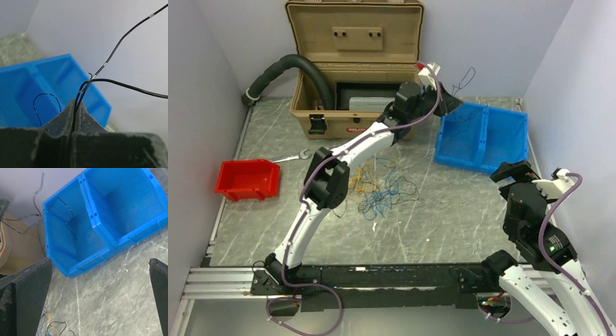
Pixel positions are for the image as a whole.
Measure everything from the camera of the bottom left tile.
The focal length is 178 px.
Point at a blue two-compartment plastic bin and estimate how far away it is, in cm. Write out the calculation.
Location: (142, 230)
Opposite edges: (48, 247), (154, 176)
Size in the image = √((154 − 48)² + (247 − 176)²) = 128 px
True size ≈ 29.8 cm
Distance from the camera = focal length × true size ÷ size in the image = 178 × 29.8 ÷ 128 = 41.4 cm
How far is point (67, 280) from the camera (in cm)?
51.7
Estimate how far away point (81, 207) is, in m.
0.582
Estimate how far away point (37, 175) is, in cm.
61.6
